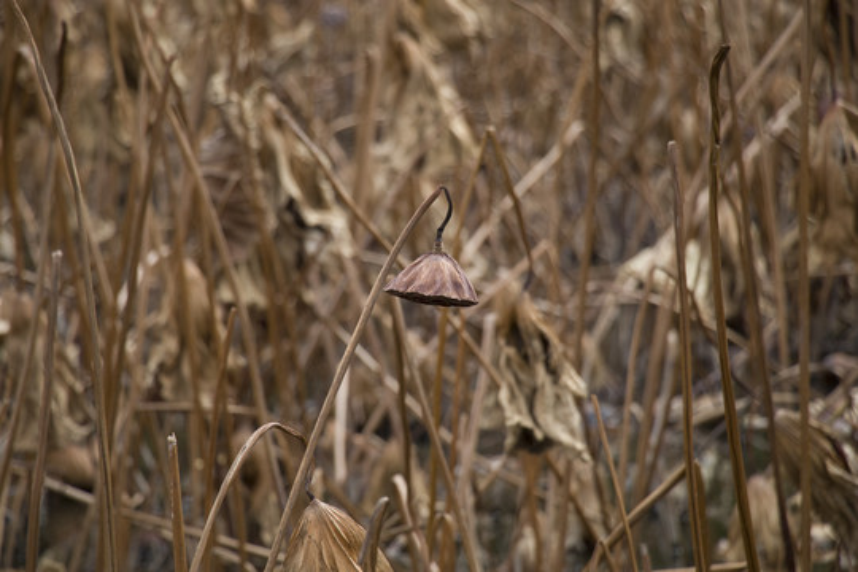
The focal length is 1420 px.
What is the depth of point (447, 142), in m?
2.01
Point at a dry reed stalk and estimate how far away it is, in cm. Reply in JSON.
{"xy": [221, 243], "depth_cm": 152.5}
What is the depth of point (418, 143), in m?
1.99
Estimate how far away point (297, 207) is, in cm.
174.6
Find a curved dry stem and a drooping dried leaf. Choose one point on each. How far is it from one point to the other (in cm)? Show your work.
Curved dry stem: pixel (515, 204), depth ≈ 141.1 cm
Drooping dried leaf: pixel (536, 380), depth ≈ 145.2 cm
Offset across the image ≈ 18.0 cm
Depth offset = 145.2 − 141.1 = 4.1 cm
Distance = √(offset across the image² + depth offset²) = √(18.0² + 4.1²) = 18.5 cm
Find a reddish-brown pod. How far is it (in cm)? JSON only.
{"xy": [434, 277], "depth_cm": 110.1}
